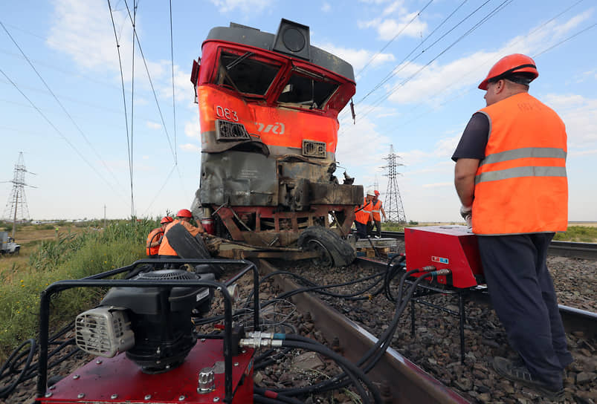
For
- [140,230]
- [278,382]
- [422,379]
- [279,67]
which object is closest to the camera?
[422,379]

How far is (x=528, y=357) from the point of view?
1.70 meters

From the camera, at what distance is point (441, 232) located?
2074 mm

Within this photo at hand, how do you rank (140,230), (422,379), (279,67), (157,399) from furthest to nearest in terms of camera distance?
(140,230) → (279,67) → (422,379) → (157,399)

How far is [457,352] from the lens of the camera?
2131mm

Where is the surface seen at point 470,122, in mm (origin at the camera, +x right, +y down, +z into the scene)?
(1080, -503, 1861)

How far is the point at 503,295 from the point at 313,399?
4.14 ft

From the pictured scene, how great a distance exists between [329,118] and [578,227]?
14.6 meters

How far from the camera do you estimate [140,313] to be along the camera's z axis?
4.25ft

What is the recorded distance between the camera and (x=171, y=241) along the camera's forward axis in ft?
14.2

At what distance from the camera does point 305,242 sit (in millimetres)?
4816

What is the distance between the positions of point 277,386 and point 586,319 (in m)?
2.40

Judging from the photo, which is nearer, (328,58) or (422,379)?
(422,379)

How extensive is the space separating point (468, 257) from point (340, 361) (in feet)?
3.96

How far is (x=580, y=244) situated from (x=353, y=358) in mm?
8080

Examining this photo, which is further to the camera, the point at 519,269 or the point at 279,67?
the point at 279,67

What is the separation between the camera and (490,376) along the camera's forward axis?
1.82 meters

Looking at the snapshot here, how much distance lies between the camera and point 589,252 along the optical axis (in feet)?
20.5

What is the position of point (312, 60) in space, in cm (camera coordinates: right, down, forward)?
(27, -269, 562)

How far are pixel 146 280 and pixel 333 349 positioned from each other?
1.50 m

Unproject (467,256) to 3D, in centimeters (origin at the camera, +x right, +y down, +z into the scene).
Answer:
(111, 36, 195)

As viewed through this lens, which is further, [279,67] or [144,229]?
[144,229]

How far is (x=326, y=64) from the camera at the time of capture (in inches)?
228
